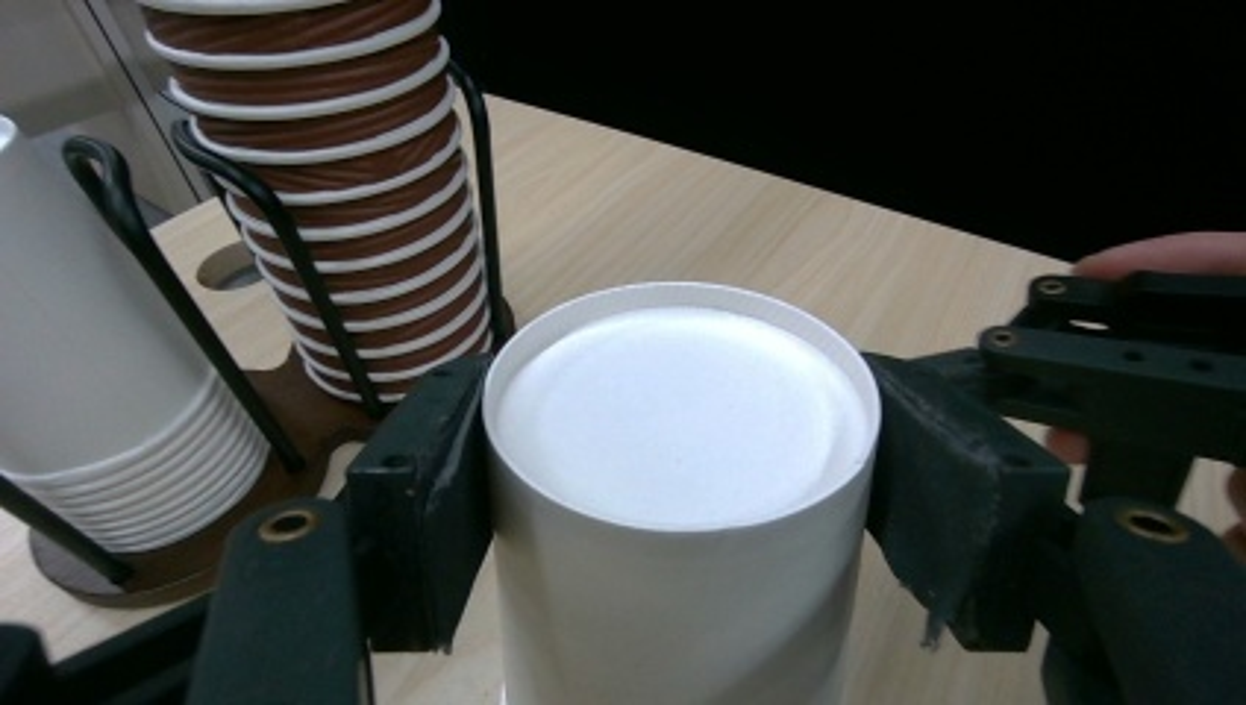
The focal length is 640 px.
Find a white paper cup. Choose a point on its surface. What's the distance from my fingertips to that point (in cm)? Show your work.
Where the fingertips would meet: pixel (677, 395), depth ≈ 11.4 cm
White paper cup: pixel (680, 400), depth ≈ 9.2 cm
Forward = object depth - fingertip depth = 9.2 - 11.4 = -2.2 cm
Right of the fingertips ≈ -0.1 cm
Down from the fingertips ≈ -0.1 cm
Distance = √(forward² + right² + down²) = √((-2.2)² + (-0.1)² + (-0.1)²) = 2.2 cm
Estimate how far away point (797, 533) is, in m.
0.075
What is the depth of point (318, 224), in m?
0.211
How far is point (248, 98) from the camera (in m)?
0.183
